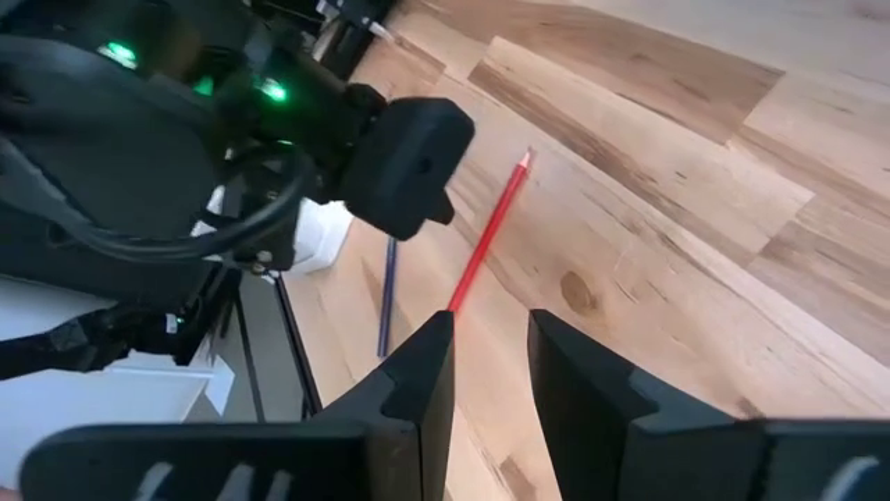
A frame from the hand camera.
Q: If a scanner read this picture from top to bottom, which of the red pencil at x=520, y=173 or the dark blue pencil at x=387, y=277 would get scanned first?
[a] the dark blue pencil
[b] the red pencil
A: b
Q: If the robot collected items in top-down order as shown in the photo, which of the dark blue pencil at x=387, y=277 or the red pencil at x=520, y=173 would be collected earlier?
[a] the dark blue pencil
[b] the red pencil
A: b
